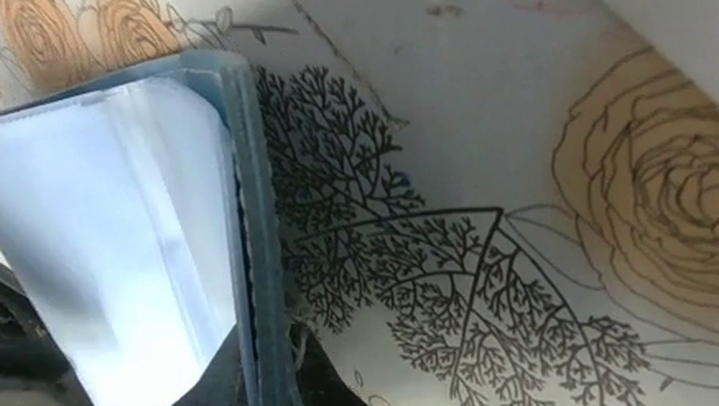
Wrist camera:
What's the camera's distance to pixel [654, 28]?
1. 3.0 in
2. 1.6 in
1
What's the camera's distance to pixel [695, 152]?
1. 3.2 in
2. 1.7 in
1
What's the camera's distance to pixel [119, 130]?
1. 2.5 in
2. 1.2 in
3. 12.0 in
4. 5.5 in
4
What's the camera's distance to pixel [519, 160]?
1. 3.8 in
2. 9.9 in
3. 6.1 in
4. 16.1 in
1
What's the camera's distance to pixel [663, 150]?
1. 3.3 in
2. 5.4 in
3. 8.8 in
1
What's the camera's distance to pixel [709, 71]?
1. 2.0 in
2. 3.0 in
2
